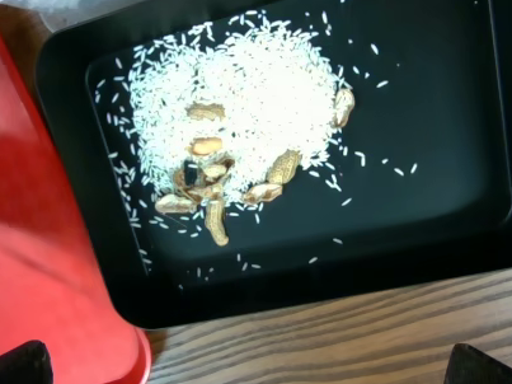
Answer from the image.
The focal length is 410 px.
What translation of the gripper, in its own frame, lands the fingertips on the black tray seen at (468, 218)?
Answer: 13.8 cm to the right, 4.0 cm down, 16.3 cm forward
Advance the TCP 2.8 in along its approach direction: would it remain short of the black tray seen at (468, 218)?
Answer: yes
